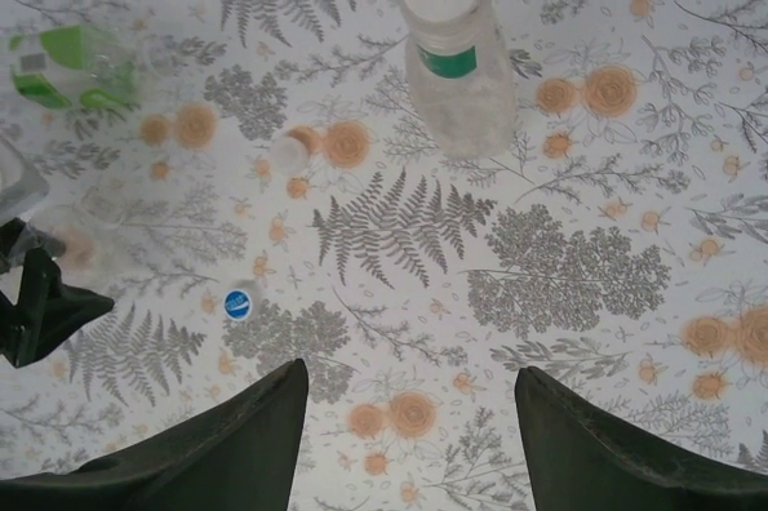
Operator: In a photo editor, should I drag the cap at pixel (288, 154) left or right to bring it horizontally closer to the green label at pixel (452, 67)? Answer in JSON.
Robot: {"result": "right"}
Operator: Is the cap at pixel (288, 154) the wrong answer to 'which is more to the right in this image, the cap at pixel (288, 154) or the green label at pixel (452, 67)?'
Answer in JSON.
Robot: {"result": "yes"}
